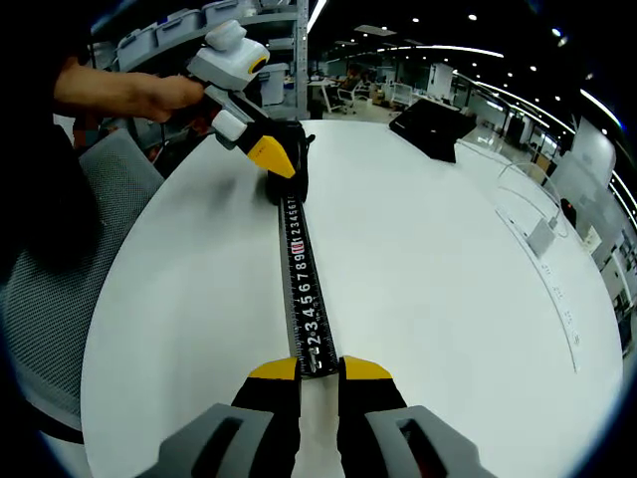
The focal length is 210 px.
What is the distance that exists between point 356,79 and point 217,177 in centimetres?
430.2

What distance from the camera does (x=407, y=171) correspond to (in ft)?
1.034

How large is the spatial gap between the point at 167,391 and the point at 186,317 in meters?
0.066

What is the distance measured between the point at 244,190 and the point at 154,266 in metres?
0.151

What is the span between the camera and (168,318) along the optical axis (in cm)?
13.8

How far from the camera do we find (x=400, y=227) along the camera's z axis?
0.218 m

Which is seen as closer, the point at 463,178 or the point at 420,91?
the point at 463,178

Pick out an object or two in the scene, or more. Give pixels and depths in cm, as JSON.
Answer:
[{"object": "blade", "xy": [302, 289], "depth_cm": 14.6}]

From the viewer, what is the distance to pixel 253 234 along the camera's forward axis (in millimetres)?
204

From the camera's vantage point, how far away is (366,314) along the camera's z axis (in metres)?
0.152

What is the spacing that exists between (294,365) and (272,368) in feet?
0.035

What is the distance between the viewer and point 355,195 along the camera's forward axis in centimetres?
25.4

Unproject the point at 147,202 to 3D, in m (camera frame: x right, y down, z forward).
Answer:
(-0.317, -0.093, 0.282)

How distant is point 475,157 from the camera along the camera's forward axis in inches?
17.81

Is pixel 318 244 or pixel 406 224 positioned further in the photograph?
pixel 406 224

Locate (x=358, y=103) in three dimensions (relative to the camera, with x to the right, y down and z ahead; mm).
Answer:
(892, -3535, 3989)

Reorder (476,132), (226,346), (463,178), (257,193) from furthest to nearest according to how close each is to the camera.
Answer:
1. (476,132)
2. (463,178)
3. (257,193)
4. (226,346)

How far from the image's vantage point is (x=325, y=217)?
0.735 feet
